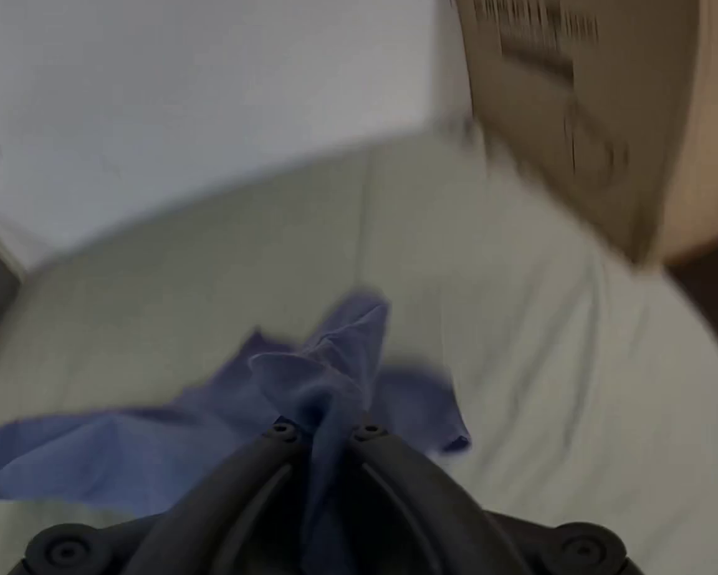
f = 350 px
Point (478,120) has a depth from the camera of 76.8 cm.
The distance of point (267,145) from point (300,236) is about 34.6 cm.
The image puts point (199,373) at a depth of 42.3 cm.
